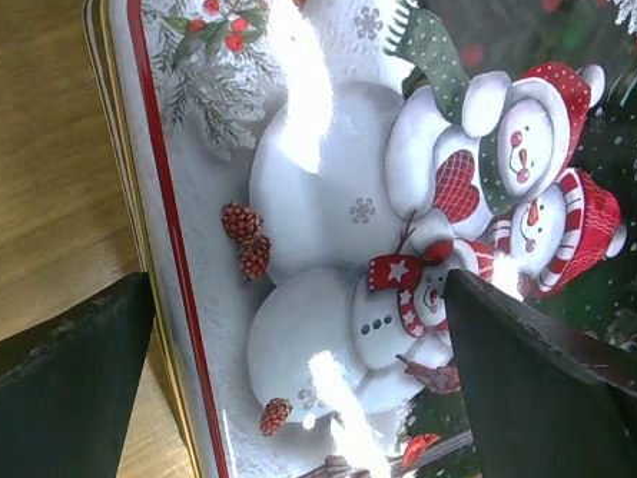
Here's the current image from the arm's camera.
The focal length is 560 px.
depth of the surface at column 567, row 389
Looks like 84 mm.

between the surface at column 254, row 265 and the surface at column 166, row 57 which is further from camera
The surface at column 254, row 265, I'd say.

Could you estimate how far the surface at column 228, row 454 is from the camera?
About 149 mm.

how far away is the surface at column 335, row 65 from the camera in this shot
Maybe 126 mm.

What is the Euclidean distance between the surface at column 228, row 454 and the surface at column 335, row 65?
About 103 mm apart.

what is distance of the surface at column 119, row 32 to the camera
About 105 mm from the camera.

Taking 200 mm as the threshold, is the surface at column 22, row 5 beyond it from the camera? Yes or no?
no

